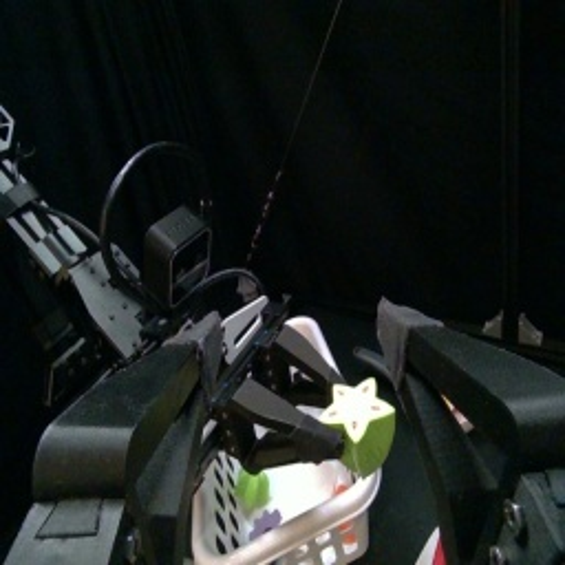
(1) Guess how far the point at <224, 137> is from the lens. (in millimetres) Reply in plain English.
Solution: From the lens, the point at <224, 137> is about 826 mm away.
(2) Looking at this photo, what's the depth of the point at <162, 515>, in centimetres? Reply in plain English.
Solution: The distance from the camera to the point at <162, 515> is 9.9 cm.
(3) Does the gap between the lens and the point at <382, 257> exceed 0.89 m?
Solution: no
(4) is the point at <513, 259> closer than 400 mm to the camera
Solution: no
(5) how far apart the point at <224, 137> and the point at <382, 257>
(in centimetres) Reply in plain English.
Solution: The Euclidean distance from the point at <224, 137> to the point at <382, 257> measures 43.0 cm.
